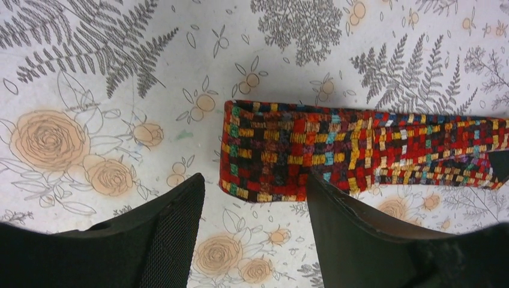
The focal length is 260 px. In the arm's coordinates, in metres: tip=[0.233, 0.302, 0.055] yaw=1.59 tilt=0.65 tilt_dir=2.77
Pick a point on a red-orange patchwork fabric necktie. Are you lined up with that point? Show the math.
Red-orange patchwork fabric necktie: pixel (365, 147)
Spot straight below the gripper: (254, 177)
Offset right in the picture ≈ 0.074 m
Offset up in the picture ≈ 0.012 m
Picture right, in the arm's axes = (cos(yaw), sin(yaw)) = (cos(1.59), sin(1.59)) = (-0.019, 1.000)
Picture up, in the arm's axes = (-sin(yaw), cos(yaw)) = (-1.000, -0.019)
Move = offset right · picture right + offset up · picture up = 0.074 · (-0.019, 1.000) + 0.012 · (-1.000, -0.019) = (-0.013, 0.074) m
Target = tip + move = (0.233, 0.302) + (-0.013, 0.074) = (0.220, 0.376) m
Distance to move = √((-0.013)² + 0.074²) = 0.075 m
Lined up (within 0.02 m)? 0.075 ≥ 0.02, so no
